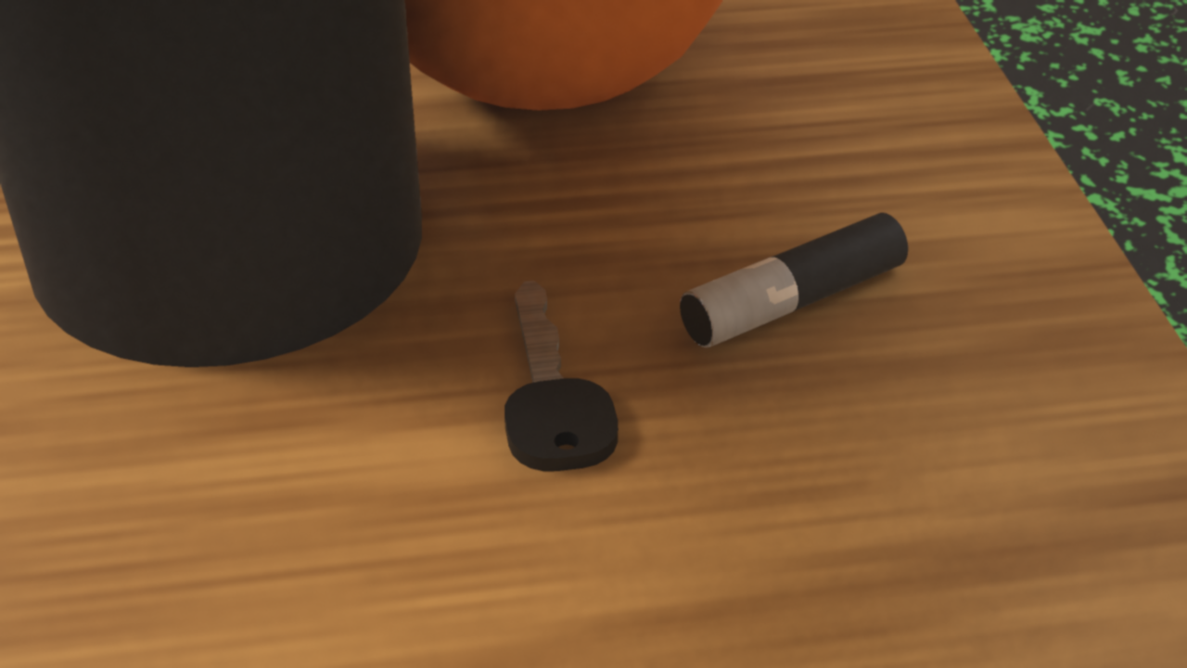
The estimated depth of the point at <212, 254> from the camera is 24.7 centimeters.
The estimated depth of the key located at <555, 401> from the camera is 25.2 centimeters.
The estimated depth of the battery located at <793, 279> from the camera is 26.7 centimeters.
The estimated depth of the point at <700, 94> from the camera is 32.8 centimeters.
